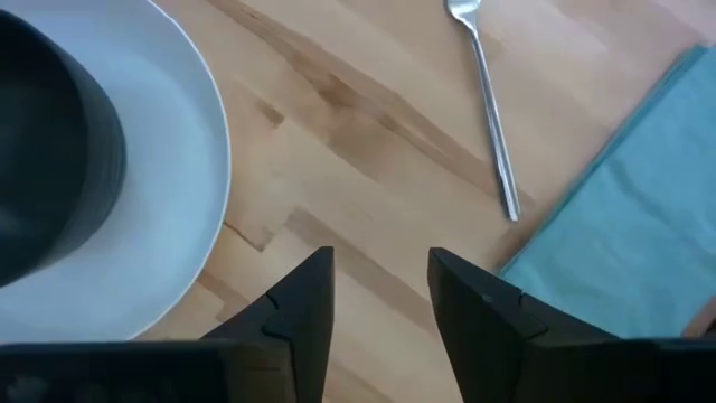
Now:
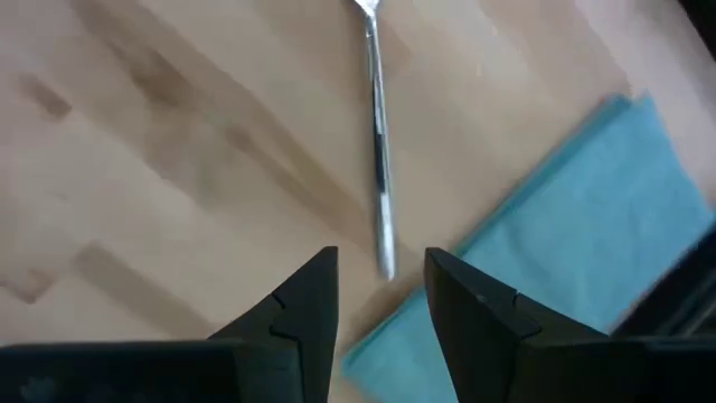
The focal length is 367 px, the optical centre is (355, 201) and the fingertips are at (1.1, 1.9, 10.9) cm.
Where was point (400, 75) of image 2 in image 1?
[497, 62]
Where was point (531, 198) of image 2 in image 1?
[626, 141]
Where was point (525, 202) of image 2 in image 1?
[620, 145]
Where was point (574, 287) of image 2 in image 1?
[692, 216]
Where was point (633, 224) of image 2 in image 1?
out of view
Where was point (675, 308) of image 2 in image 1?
out of view
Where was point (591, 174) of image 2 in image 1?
[682, 113]
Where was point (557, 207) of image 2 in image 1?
[655, 146]
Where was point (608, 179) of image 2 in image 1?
[701, 116]
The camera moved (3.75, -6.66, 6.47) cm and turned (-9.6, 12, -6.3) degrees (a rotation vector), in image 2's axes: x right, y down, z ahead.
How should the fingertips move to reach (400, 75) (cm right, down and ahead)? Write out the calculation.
Match in image 1: (497, 62)
Lens distortion: small
Without the rotation = (497, 62) rotated by (9.6, -12, 6.3) degrees = (439, 11)
Disparity in y = 11 - 75 = -64 px
Pixels from centre = 11 - 201 = -190 px
Depth = (focal length × move down - pixels from centre × move ahead) / disparity = (367 × (-6.66) - (-190) × 6.47) / (-64) = (-2444.22 - (-1229.3)) / (-64) = -1214.92 / (-64) = 19.0 cm
Right of the camera = (x - centre x) × depth / focal length = (400 - 355) × 19.0 / 367 = 2.3 cm
Down from the camera = (y - centre y) × depth / focal length = (75 - 201) × 19.0 / 367 = -6.5 cm
Offset = (right, down, depth) - fingertips = (2.3, -6.5, 19.0) - (1.1, 1.9, 10.9) = (1.2, -8.4, 8.1) cm
Would closing now pinch that exact spot? no
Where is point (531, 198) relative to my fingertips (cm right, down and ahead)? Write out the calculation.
Match in image 1: (626, 141)
Lens distortion: small
Without the rotation = (626, 141) rotated by (9.6, -12, 6.3) degrees = (536, 111)
Disparity in y = 111 - 198 = -87 px
Pixels from centre = 111 - 201 = -90 px
Depth = (focal length × move down - pixels from centre × move ahead) / disparity = (367 × (-6.66) - (-90) × 6.47) / (-87) = (-2444.22 - (-582.3)) / (-87) = -1861.92 / (-87) = 21.4 cm
Right of the camera = (x - centre x) × depth / focal length = (531 - 355) × 21.4 / 367 = 10.3 cm
Down from the camera = (y - centre y) × depth / focal length = (198 - 201) × 21.4 / 367 = -0.2 cm
Offset = (right, down, depth) - fingertips = (10.3, -0.2, 21.4) - (1.1, 1.9, 10.9) = (9.2, -2.1, 10.5) cm
Would closing now pinch that exact spot? no
